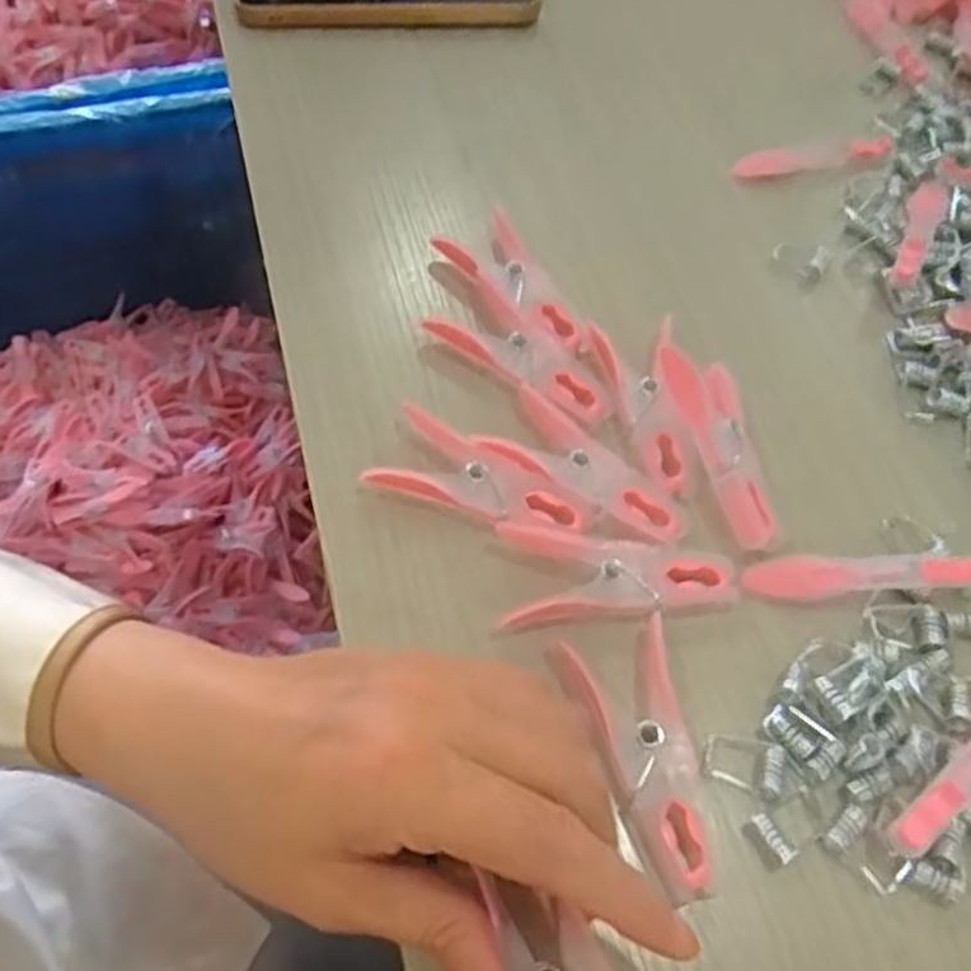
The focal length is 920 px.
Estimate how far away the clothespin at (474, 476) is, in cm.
32.4
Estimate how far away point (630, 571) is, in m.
0.298
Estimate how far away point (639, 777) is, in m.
0.270
